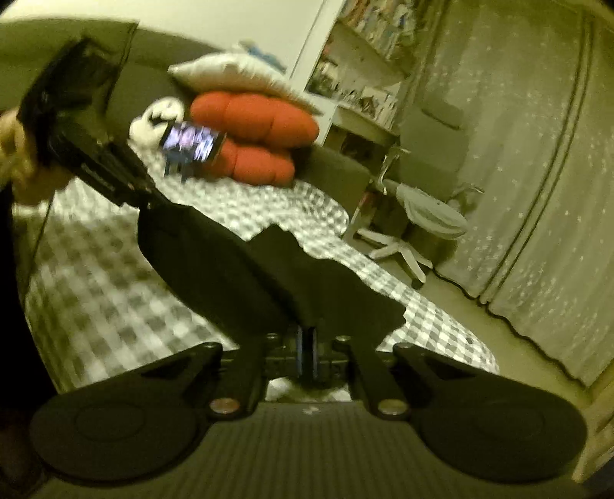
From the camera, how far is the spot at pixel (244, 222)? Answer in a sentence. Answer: The z-distance from the camera to the spot at pixel (244, 222) is 48 cm.
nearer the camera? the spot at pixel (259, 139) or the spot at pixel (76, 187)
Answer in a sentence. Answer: Between the spot at pixel (259, 139) and the spot at pixel (76, 187), the one closer to the camera is the spot at pixel (76, 187).
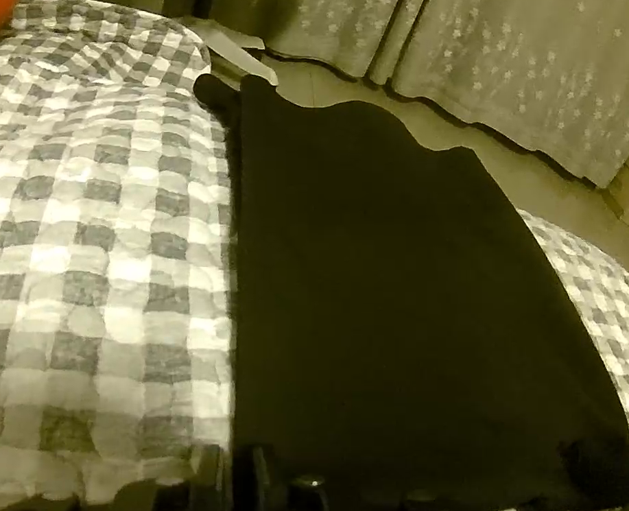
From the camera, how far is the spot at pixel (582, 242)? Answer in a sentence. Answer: The z-distance from the camera to the spot at pixel (582, 242) is 46 cm.
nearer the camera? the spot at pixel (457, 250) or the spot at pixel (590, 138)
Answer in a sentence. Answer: Between the spot at pixel (457, 250) and the spot at pixel (590, 138), the one closer to the camera is the spot at pixel (457, 250).
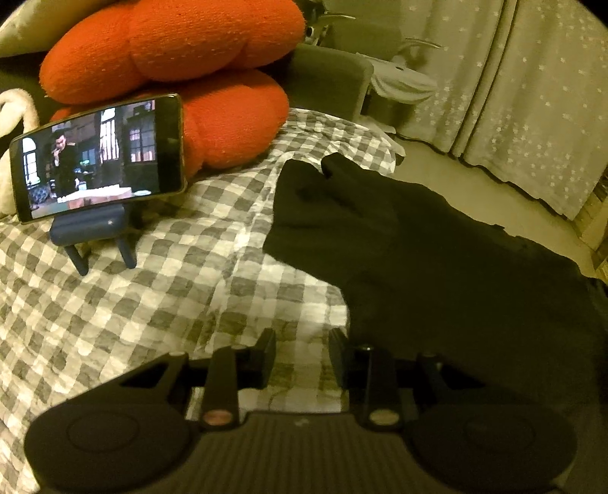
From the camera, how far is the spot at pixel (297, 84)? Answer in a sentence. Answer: The z-distance from the camera to the spot at pixel (297, 84) is 42 cm.
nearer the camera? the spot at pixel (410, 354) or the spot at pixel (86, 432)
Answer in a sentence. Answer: Between the spot at pixel (410, 354) and the spot at pixel (86, 432), the one closer to the camera is the spot at pixel (86, 432).
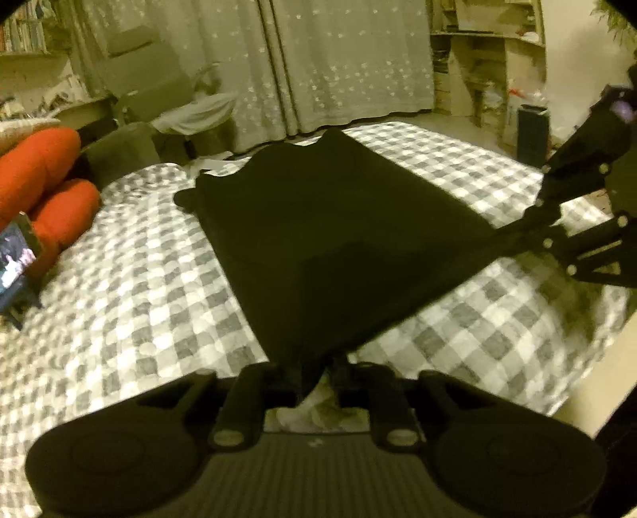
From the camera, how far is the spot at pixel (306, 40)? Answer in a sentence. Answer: The z-distance from the camera to the spot at pixel (306, 40) is 144 cm.
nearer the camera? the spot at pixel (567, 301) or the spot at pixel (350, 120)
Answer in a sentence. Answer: Between the spot at pixel (567, 301) and the spot at pixel (350, 120), the one closer to the camera is the spot at pixel (567, 301).
